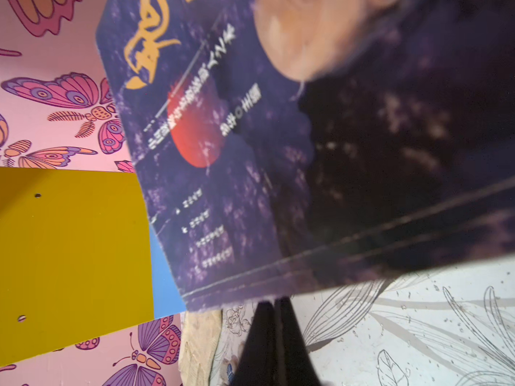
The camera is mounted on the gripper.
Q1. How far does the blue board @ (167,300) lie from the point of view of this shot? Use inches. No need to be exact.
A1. 12 inches

